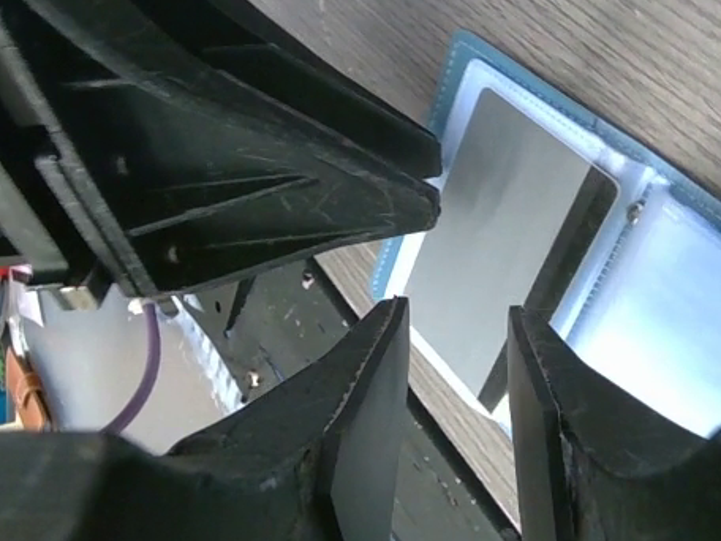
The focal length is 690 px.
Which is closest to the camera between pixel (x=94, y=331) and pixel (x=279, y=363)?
pixel (x=279, y=363)
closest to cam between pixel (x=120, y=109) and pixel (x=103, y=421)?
pixel (x=120, y=109)
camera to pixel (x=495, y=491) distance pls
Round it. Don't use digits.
nine inches
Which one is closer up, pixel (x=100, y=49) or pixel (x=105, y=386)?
pixel (x=100, y=49)
